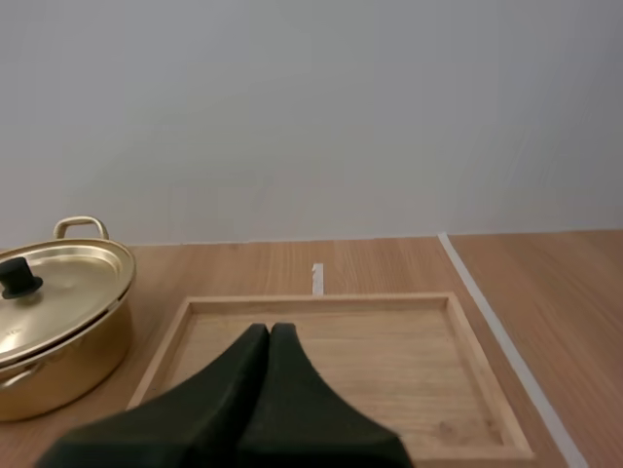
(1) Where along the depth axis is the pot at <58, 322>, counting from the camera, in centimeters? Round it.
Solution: 27 centimeters
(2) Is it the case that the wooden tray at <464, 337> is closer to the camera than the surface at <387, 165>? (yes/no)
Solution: Yes
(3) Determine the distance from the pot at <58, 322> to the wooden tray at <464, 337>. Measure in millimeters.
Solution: 313 millimeters
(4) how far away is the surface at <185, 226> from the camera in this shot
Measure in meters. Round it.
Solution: 0.50 meters
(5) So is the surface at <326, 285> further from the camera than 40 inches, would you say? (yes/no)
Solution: No
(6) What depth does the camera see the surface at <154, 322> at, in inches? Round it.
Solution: 15 inches
